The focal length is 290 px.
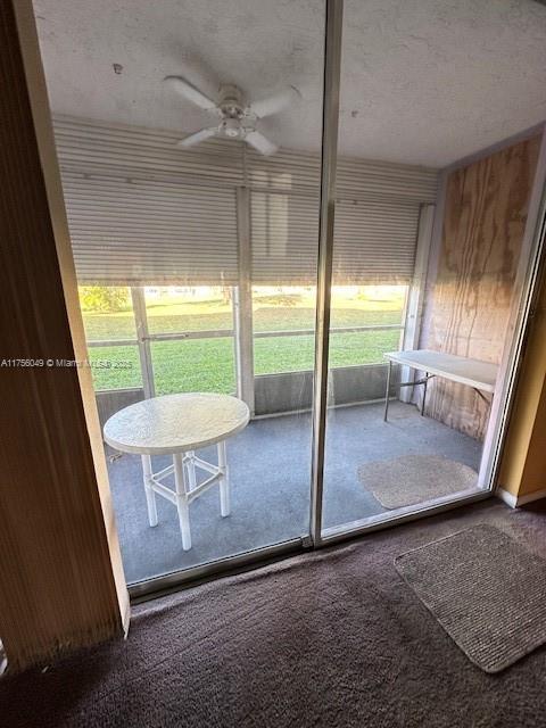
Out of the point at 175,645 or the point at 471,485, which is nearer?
the point at 175,645

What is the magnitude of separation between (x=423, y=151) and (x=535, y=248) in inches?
51.1

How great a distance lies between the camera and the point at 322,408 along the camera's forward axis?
4.60ft

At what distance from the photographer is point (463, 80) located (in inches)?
65.7

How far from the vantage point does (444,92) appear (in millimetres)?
1771

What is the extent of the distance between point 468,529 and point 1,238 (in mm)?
2384

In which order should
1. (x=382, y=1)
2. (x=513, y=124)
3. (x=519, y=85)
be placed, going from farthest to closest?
(x=513, y=124) > (x=519, y=85) > (x=382, y=1)

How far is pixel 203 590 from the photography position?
4.35 feet

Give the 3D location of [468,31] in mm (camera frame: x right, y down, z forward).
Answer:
(919, -1568, 1361)

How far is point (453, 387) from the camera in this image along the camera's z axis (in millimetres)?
2770

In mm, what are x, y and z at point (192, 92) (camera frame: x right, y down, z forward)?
(-443, -1499, 1597)

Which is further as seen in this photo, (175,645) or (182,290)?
(182,290)

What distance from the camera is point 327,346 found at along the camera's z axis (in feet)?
4.26

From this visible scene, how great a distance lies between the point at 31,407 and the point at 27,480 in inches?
9.6

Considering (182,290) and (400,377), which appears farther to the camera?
(400,377)

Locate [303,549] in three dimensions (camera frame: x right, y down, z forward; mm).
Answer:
(161, 993, 1543)

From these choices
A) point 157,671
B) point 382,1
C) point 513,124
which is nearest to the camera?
point 157,671

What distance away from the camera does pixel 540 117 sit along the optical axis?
1880 mm

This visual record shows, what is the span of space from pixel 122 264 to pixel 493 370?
284 centimetres

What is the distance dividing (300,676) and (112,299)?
71.3 inches

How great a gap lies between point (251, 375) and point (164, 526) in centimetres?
115

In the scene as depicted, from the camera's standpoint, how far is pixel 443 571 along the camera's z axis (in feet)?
4.57

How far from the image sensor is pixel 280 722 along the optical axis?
909mm
